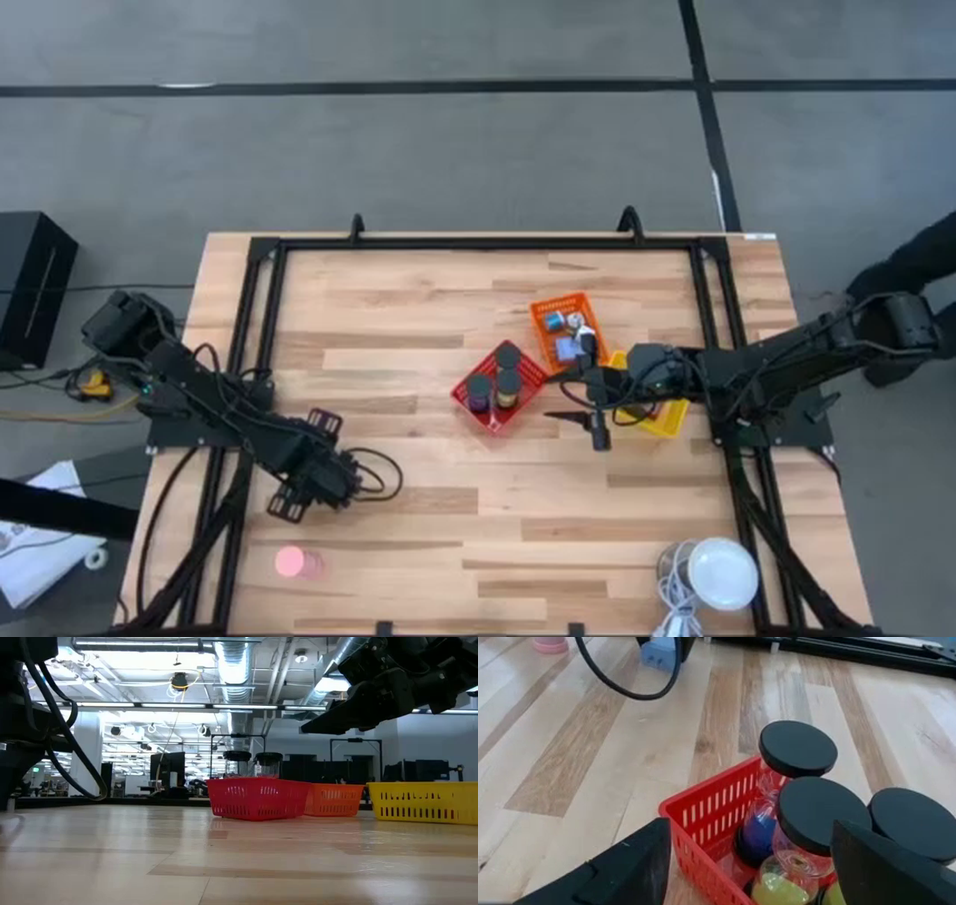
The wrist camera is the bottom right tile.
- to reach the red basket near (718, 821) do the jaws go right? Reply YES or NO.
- NO.
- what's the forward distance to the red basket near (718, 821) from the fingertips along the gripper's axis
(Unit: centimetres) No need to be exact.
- Approximately 14 cm.
